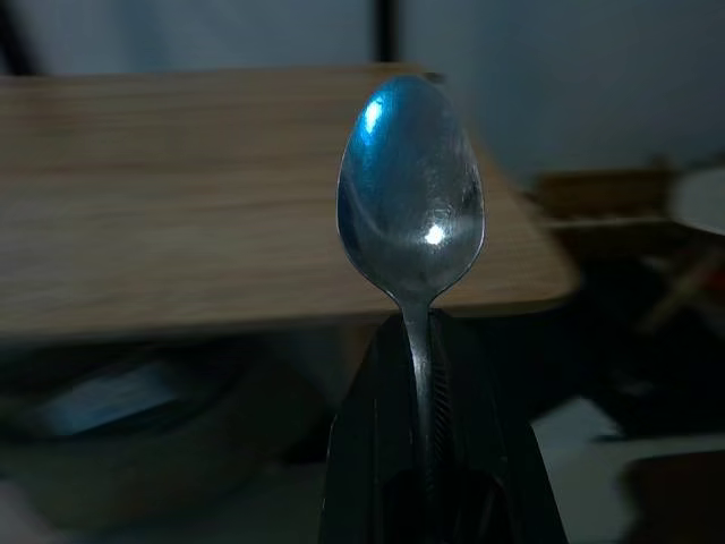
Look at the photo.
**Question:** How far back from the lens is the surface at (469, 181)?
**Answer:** 0.125 metres from the camera.

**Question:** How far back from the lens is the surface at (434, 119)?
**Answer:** 0.129 metres from the camera.

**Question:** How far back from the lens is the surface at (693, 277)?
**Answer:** 0.865 metres from the camera.

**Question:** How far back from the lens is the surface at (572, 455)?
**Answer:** 0.829 metres from the camera.

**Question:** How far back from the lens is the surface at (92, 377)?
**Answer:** 0.544 metres from the camera.

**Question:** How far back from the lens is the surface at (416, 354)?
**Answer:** 0.091 metres from the camera.

